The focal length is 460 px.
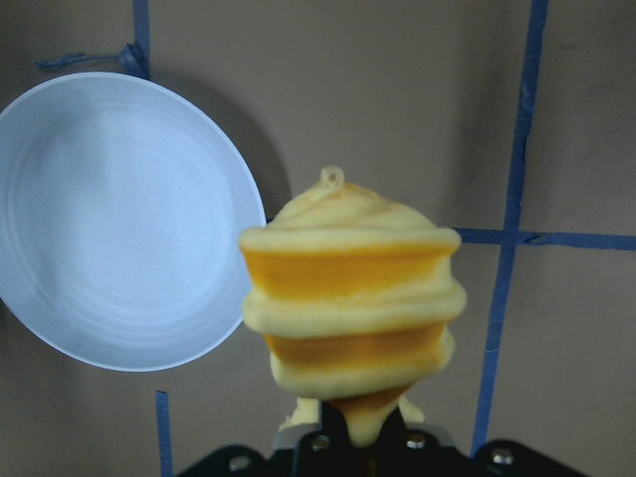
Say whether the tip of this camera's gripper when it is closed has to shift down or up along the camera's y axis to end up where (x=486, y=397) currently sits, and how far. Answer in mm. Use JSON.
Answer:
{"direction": "down", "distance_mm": 61}

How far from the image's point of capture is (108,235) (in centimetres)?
32.4

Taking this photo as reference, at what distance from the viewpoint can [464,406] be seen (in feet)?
1.131

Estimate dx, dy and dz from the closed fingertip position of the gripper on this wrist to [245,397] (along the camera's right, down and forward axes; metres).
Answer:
(-0.071, 0.065, 0.196)

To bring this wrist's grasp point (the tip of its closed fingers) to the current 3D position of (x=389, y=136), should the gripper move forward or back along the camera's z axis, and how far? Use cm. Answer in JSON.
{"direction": "forward", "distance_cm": 13.7}

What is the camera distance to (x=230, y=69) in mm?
292

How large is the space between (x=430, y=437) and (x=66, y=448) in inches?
14.96

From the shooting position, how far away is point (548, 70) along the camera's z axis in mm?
280

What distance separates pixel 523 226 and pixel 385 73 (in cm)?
13.6

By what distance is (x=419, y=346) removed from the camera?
0.112m

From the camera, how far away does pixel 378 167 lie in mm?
302

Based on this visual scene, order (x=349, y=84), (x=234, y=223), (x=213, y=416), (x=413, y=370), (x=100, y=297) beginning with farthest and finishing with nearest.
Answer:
(x=213, y=416), (x=100, y=297), (x=234, y=223), (x=349, y=84), (x=413, y=370)

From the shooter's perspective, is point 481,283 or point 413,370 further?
point 481,283

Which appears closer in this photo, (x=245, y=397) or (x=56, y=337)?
(x=56, y=337)

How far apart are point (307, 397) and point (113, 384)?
305 millimetres

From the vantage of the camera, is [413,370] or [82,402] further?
[82,402]

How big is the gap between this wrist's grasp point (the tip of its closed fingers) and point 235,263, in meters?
0.180

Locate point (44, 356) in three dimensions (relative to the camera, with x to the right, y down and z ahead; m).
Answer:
(-0.219, 0.095, 0.358)

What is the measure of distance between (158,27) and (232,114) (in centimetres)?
7.0

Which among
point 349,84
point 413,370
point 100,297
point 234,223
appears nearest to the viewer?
point 413,370

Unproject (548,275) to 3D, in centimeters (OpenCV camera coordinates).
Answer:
(15.3, 2.8, 31.4)

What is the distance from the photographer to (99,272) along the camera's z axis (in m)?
0.332

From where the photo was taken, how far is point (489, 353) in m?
0.332

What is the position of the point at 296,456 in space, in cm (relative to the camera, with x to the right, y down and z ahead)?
(-0.7, 5.3, 10.9)

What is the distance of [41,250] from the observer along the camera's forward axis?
32.6 centimetres

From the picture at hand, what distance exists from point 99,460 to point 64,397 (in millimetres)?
63

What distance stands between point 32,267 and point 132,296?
7.2cm
